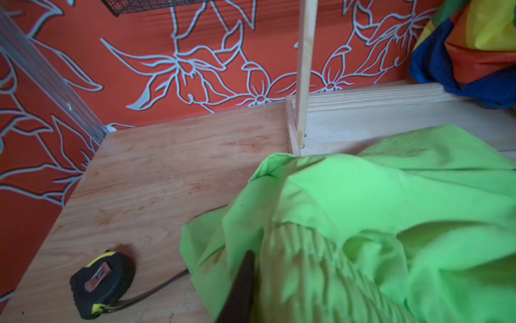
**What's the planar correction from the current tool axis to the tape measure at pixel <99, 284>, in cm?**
left 23.1 and down 18.1

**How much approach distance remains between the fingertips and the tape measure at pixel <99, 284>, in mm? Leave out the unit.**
91

